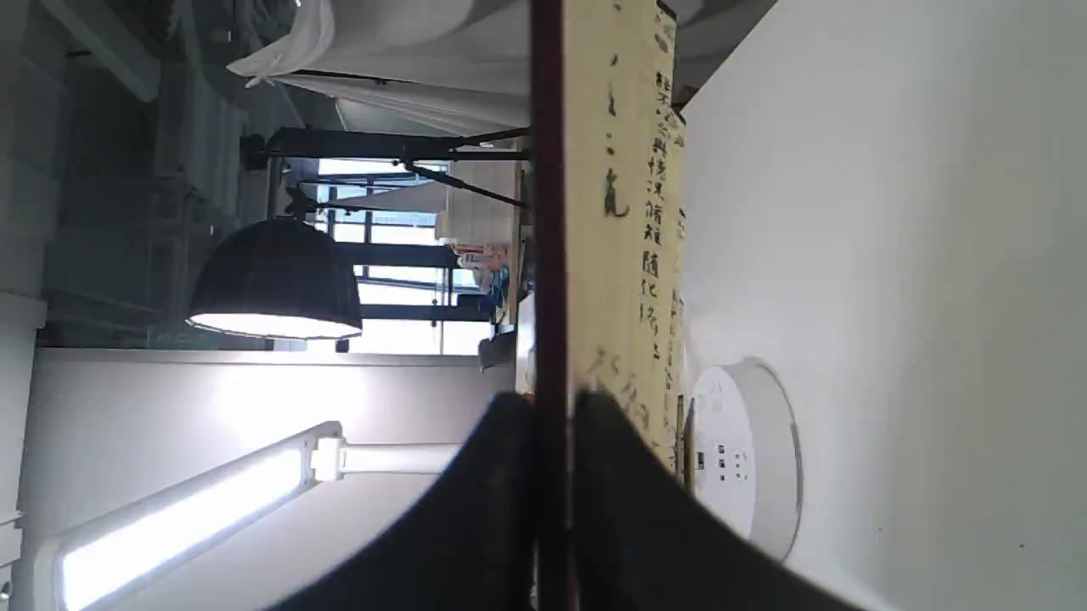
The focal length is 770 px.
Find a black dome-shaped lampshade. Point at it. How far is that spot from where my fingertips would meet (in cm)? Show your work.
Where the fingertips would meet: pixel (553, 451), depth ≈ 12.1 cm
Black dome-shaped lampshade: pixel (275, 281), depth ≈ 340.9 cm
Ahead = object depth - fingertip depth = 340.9 - 12.1 = 328.8 cm
Right of the fingertips ≈ -121.7 cm
Down from the fingertips ≈ 5.3 cm
Total distance = sqrt(ahead^2 + right^2 + down^2) = sqrt(328.8^2 + (-121.7)^2 + 5.3^2) = 350.6 cm
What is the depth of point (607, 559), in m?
0.073
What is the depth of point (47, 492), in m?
3.448
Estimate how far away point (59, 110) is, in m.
4.001
